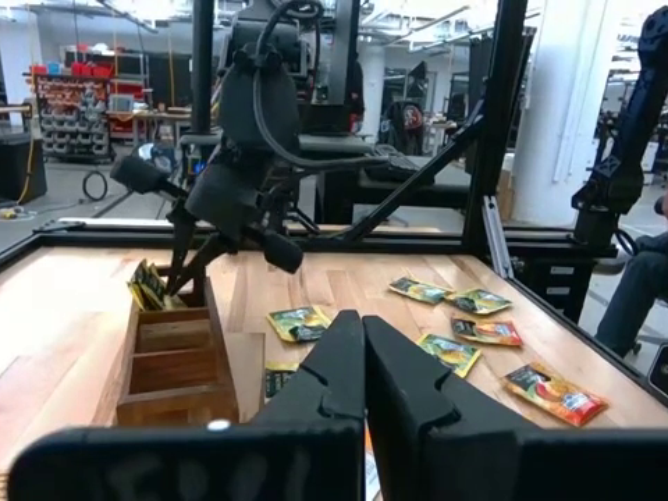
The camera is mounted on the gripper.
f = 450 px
| pixel (x=419, y=419) depth | 6.3 centimetres |
| lens-to-pixel (x=493, y=462) distance | 4.3 centimetres |
| pixel (x=391, y=462) z distance from camera | 7.5 centimetres |
| sensor-to-pixel (x=491, y=128) distance | 68.7 centimetres |
| viewer distance to pixel (x=215, y=205) | 39.3 centimetres |
